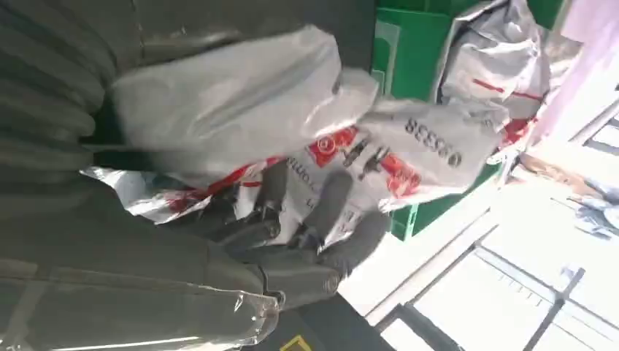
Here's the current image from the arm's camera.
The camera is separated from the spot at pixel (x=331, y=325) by 28cm.
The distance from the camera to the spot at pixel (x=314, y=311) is 29cm.
